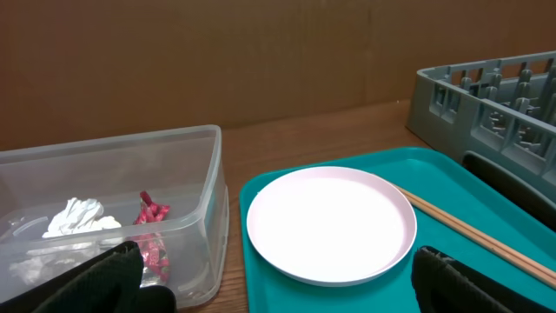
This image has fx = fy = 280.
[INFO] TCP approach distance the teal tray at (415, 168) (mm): 296
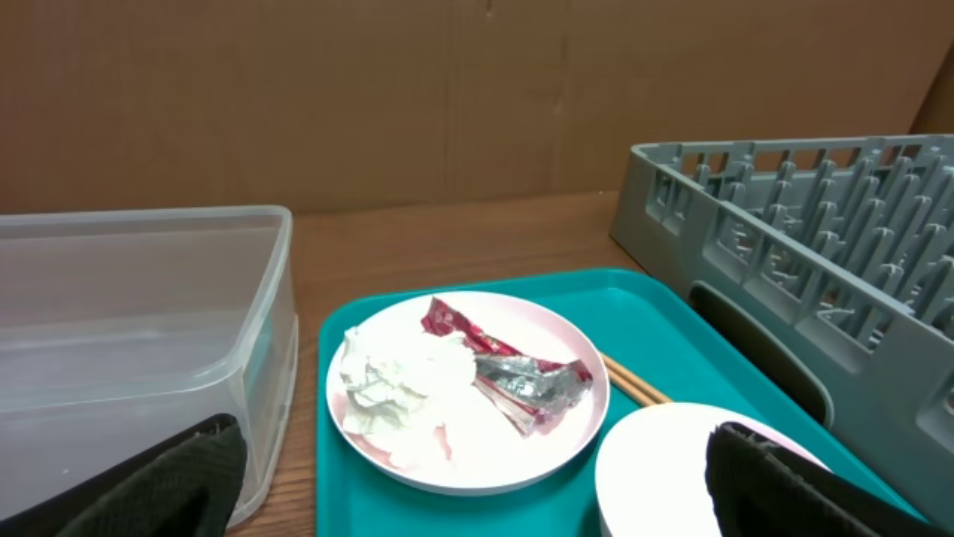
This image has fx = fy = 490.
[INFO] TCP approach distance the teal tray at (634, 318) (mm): 289
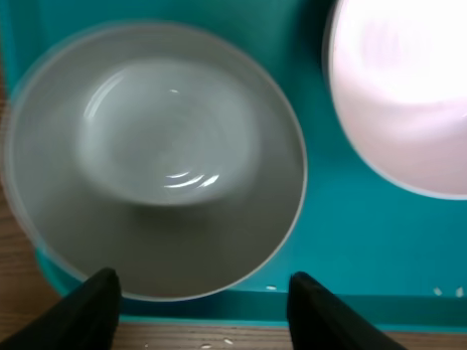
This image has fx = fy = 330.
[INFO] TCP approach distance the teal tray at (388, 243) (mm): 86
